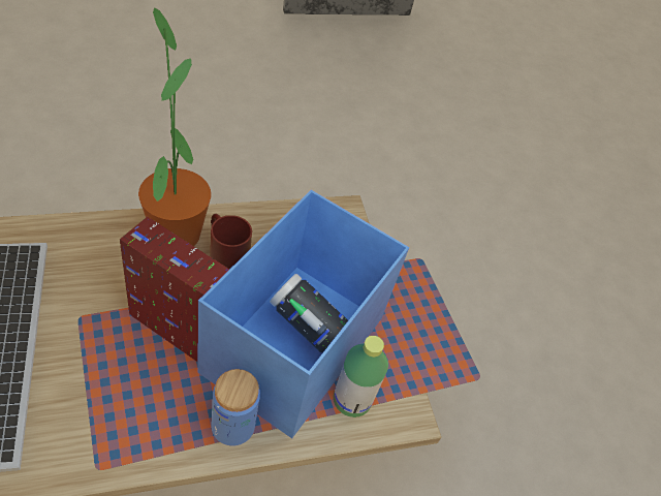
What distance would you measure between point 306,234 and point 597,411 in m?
1.240

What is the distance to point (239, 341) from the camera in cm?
100.5

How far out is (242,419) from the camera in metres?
1.015

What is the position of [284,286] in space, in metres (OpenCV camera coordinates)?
(-0.076, 0.064, 1.121)

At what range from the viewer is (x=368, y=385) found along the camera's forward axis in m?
1.070

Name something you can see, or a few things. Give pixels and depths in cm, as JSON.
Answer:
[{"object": "marker", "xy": [308, 317], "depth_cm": 110.0}, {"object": "bottle", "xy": [360, 377], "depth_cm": 105.8}, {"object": "mug", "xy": [229, 235], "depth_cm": 131.2}]

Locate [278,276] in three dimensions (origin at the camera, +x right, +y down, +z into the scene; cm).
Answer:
(-9.8, 5.3, 126.2)

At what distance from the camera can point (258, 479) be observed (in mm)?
1725

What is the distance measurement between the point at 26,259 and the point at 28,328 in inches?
5.87

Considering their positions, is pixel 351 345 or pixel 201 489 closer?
pixel 351 345

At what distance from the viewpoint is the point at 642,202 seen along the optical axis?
2639 mm

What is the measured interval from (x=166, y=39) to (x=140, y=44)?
1.765 meters

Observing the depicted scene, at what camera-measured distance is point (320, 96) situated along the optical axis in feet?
8.985

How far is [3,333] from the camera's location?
1140 mm

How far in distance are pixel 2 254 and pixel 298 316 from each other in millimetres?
569

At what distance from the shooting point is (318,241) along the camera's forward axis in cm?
124.7

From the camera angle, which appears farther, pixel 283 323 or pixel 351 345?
pixel 283 323

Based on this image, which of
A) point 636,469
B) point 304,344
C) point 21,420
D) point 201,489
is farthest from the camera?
point 636,469
